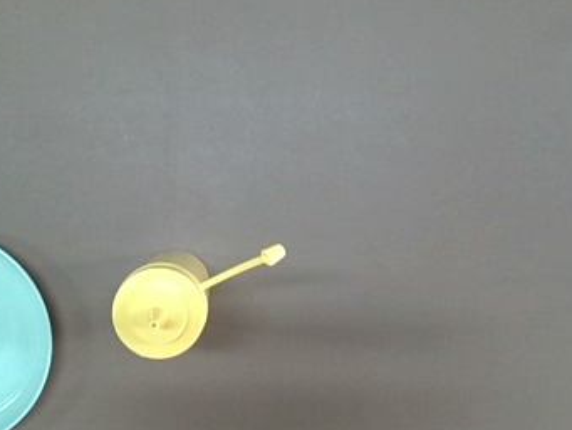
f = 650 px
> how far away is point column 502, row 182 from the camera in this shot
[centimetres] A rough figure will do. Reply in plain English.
The camera sees point column 502, row 182 at a depth of 60cm.
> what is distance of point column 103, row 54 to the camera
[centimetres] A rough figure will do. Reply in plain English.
From the lens, point column 103, row 54 is about 58cm away.
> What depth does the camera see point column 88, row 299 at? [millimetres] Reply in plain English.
The camera sees point column 88, row 299 at a depth of 580mm.
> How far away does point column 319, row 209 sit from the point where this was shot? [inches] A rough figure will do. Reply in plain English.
The camera sees point column 319, row 209 at a depth of 23in.
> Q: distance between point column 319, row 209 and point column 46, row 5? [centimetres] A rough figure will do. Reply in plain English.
Measured point to point, point column 319, row 209 and point column 46, row 5 are 30cm apart.
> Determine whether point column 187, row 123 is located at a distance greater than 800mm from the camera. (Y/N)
N
